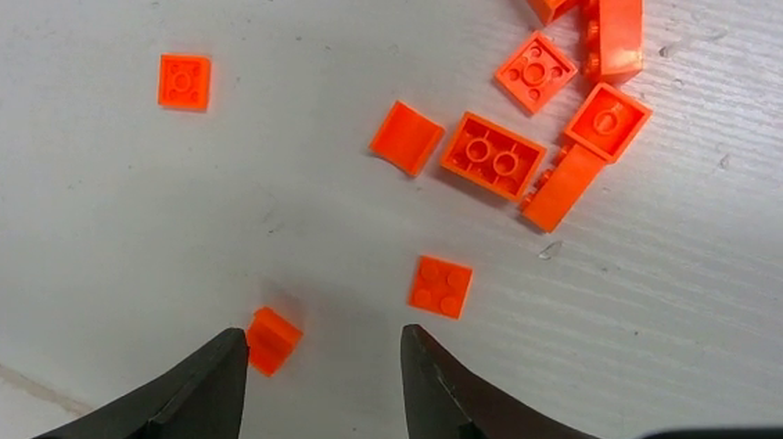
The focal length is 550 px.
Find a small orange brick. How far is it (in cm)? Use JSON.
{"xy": [183, 89], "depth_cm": 17.4}
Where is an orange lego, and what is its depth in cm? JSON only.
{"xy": [538, 69], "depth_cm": 15.0}
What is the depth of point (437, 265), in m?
0.165
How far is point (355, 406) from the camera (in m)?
0.180
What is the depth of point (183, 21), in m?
0.176
